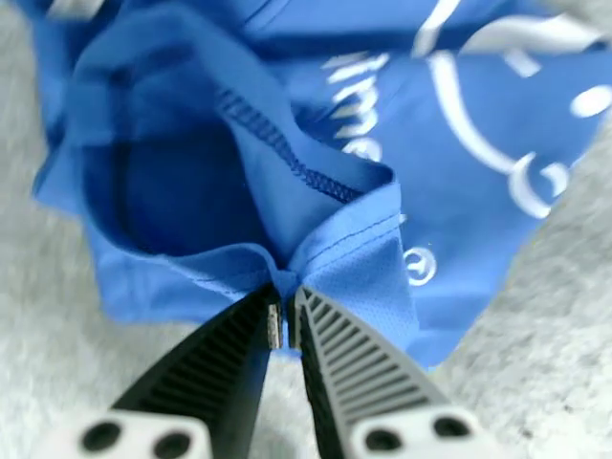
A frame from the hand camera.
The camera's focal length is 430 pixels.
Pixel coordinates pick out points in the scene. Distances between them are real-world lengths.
Now find how far point column 369, row 123 is from point column 416, row 33. Answer: Approx. 1.3 in.
how far between point column 578, row 360 and point column 339, row 415 Answer: Approx. 7.7 in.
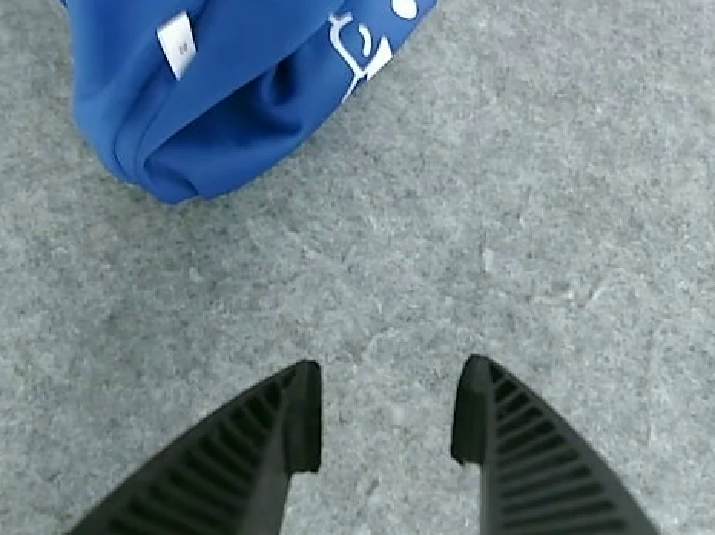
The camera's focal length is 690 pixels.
Now find how far point column 390, row 230 is from the blue shirt near column 210, row 23. Answer: Approx. 4.1 in.
how far between point column 59, row 495 and point column 229, row 227 Answer: Approx. 4.5 in.
